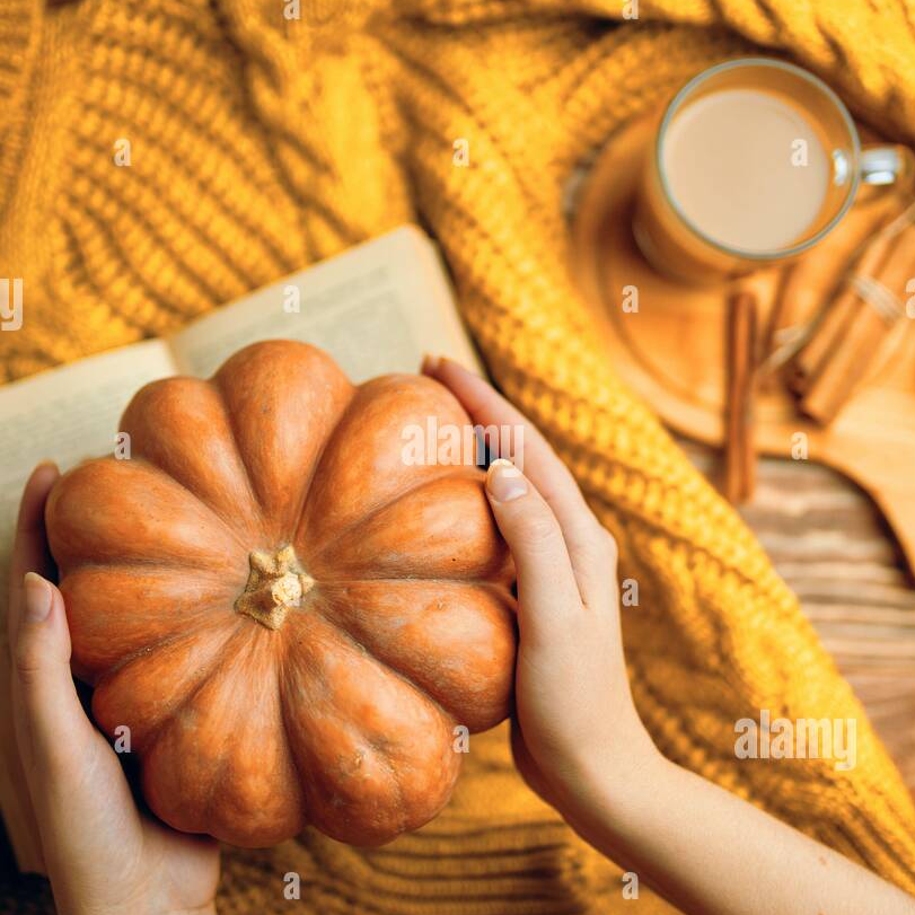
Input: What is the distance between the camera and the glass mug (cm)? Answer in JSON.
Output: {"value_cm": 55.0}
Input: I need the width of the orange pumpkin seen at 288,596. (in cm) Answer in JSON.
Output: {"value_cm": 16.7}
Input: Please, the length of the cinnamon stick seen at 740,399 (cm)? Answer in JSON.
Output: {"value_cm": 9.2}
Input: For my lab report, what is the width of the glass mug (cm)? Answer in JSON.
Output: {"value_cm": 8.6}
Input: Could you work out the distance between the open book seen at 81,424 and the cinnamon stick seen at 740,399 (cm)? Answer in JSON.
Output: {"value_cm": 28.2}
Input: Straight-line distance, the wooden serving board seen at 791,296 to the orange pumpkin seen at 288,596 (cm)? Answer in JSON.
Output: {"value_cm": 27.7}
